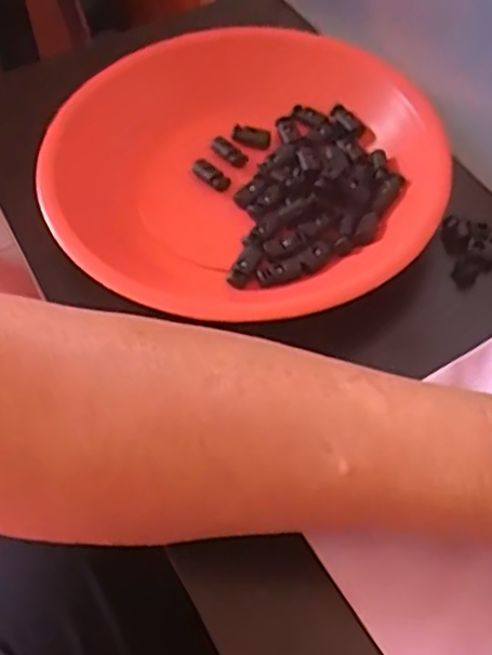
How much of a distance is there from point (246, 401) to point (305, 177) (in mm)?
160

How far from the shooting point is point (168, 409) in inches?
9.87

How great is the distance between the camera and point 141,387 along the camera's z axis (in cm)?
25.2

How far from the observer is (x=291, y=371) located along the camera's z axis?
0.26 m

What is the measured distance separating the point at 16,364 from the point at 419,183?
215 mm

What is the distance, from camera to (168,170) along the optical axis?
1.391 ft

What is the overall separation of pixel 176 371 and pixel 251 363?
26 millimetres

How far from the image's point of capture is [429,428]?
248mm

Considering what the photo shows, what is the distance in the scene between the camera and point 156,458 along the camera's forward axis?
25.1 centimetres

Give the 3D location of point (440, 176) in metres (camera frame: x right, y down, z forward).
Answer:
(0.091, -0.071, 0.363)

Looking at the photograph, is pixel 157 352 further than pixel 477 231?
No

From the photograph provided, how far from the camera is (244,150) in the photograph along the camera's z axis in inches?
15.89

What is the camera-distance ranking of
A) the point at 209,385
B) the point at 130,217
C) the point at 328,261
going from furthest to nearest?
the point at 130,217, the point at 328,261, the point at 209,385

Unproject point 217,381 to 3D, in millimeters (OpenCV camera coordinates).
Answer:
(-9, 18, 255)

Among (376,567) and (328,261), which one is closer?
(376,567)

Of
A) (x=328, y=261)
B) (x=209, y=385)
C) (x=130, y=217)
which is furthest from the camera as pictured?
(x=130, y=217)

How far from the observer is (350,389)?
0.26 meters

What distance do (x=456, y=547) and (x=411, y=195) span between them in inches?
6.69

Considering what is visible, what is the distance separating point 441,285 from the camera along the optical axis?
1.212 feet

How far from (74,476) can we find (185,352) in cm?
5.6

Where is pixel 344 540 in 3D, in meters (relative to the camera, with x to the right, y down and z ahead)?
(0.035, 0.076, 0.271)

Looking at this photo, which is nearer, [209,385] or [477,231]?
[209,385]
